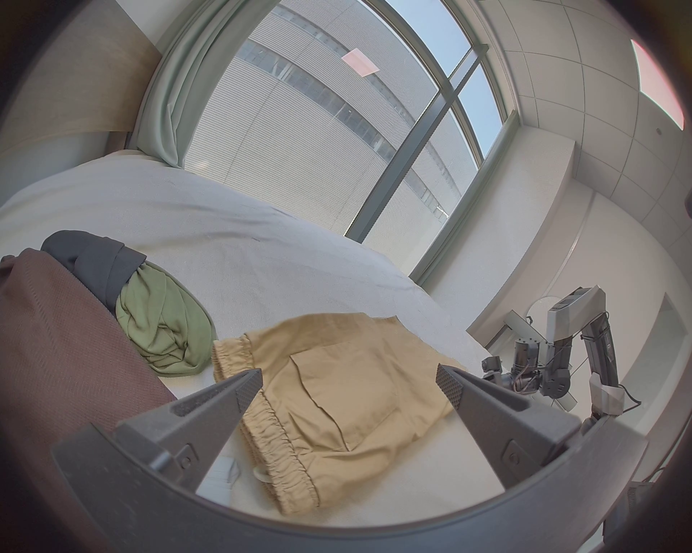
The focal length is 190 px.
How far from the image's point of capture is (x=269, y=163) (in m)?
0.939

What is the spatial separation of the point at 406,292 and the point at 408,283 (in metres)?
0.246

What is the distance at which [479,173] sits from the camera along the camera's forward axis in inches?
63.50

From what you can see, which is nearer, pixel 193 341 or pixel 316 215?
pixel 193 341

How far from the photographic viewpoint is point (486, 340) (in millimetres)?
1931

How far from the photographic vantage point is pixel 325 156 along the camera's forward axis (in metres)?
1.071

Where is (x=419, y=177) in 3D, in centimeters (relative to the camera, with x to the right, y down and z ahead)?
(64.0, -87.0, 143.3)

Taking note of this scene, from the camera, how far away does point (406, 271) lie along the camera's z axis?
202.3 cm

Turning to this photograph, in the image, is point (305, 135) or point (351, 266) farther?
point (305, 135)

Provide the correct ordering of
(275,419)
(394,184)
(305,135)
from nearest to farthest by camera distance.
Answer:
(275,419)
(305,135)
(394,184)

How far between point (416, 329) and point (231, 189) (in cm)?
102.5

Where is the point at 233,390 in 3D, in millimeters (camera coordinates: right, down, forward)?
(-47, 47, 63)

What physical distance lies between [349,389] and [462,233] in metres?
2.172

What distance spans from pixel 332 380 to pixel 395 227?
160.2cm

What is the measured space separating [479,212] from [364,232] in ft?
4.600

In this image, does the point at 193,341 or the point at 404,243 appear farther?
the point at 404,243

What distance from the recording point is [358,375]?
0.224 meters

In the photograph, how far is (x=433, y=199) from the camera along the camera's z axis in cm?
165.1

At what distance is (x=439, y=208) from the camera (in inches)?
69.22

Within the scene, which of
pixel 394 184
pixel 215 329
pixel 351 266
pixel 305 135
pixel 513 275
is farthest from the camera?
pixel 513 275

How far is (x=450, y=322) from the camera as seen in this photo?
936mm

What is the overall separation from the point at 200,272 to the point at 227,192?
2.182 ft

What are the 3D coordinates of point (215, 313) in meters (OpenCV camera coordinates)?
(-0.176, 0.048, 0.217)
